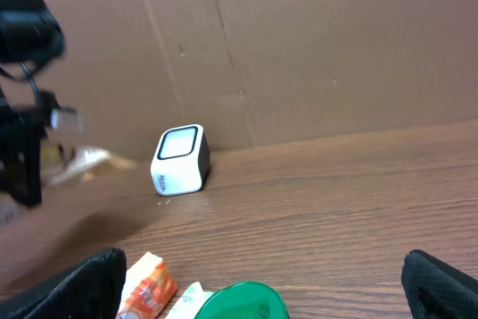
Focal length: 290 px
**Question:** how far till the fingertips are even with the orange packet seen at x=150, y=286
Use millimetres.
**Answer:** 137 mm

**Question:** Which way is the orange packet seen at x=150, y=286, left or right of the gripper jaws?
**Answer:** left

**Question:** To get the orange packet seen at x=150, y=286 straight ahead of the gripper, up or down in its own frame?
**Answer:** down

